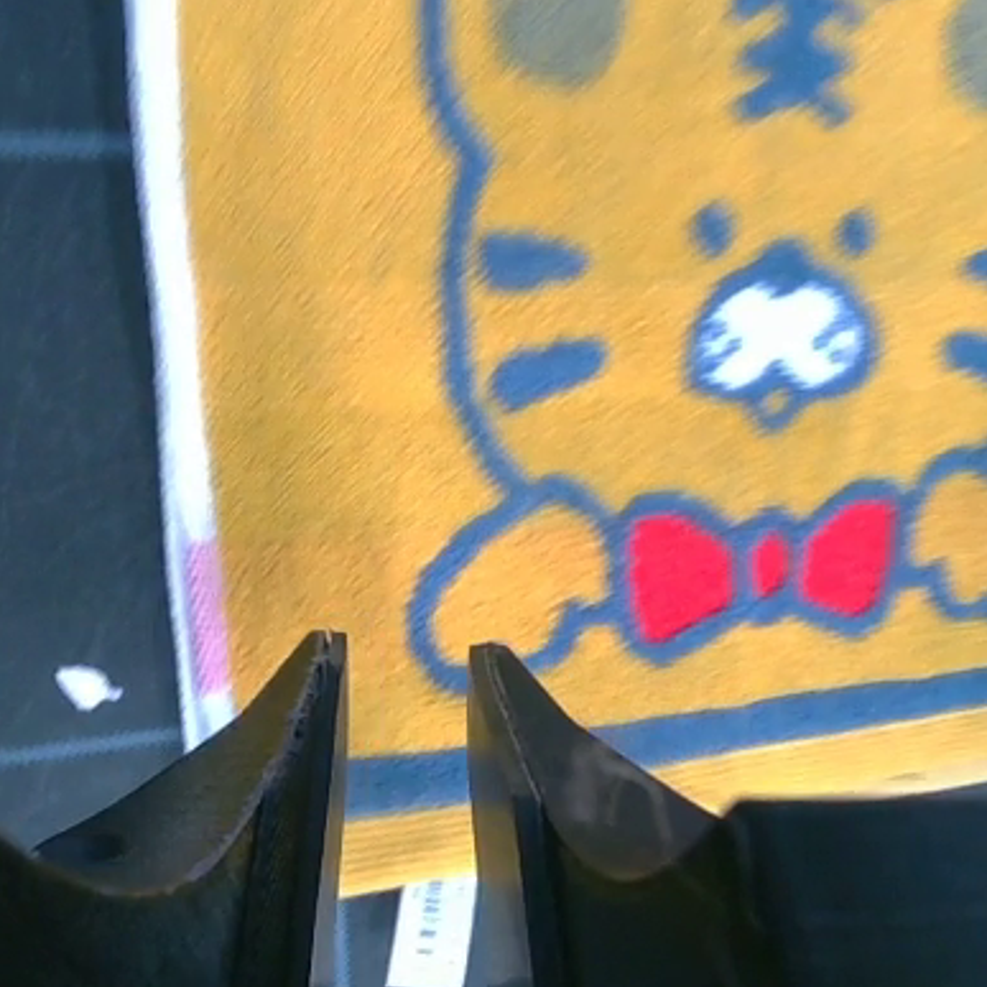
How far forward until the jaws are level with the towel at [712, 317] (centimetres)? Around 8.1 centimetres.
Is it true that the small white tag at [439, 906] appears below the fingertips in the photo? Yes.
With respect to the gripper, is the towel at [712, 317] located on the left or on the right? Right.
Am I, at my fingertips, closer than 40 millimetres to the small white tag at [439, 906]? No.
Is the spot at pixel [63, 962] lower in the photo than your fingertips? Yes.
